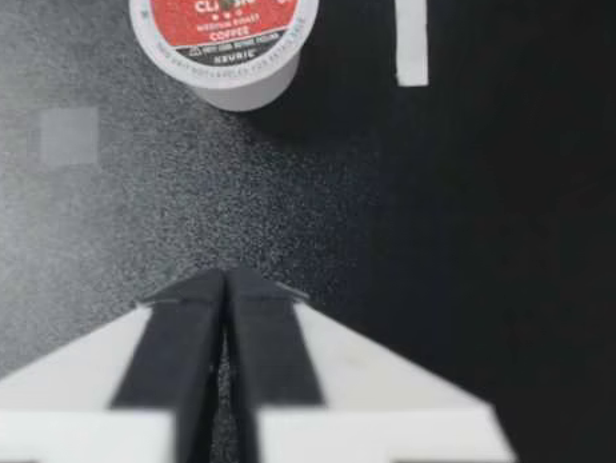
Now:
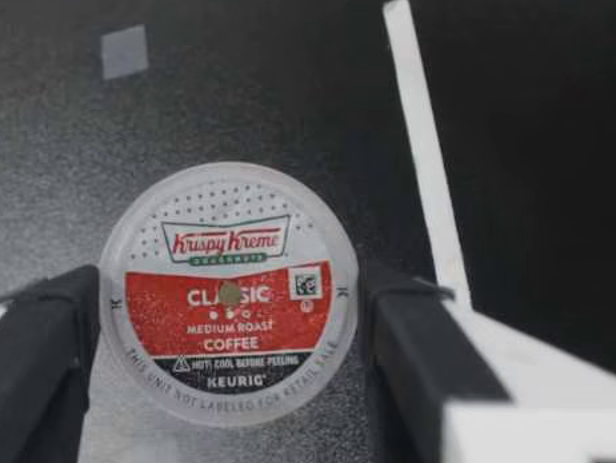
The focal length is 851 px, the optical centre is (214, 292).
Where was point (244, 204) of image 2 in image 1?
out of view
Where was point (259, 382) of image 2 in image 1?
moved
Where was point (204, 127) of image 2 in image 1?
out of view
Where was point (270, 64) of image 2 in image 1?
out of view
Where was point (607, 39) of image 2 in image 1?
out of view
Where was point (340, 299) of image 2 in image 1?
moved
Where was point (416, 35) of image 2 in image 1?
out of view
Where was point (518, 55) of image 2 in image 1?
out of view
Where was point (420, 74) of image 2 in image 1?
out of view
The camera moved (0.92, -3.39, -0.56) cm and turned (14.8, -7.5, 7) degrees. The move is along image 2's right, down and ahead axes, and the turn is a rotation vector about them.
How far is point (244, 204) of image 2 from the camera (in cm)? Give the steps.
In image 1: out of view, so can't triangulate
Estimated depth ≈ 12.6 cm
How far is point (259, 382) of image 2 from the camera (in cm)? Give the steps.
In image 1: it moved, so can't triangulate
Estimated depth ≈ 12.3 cm
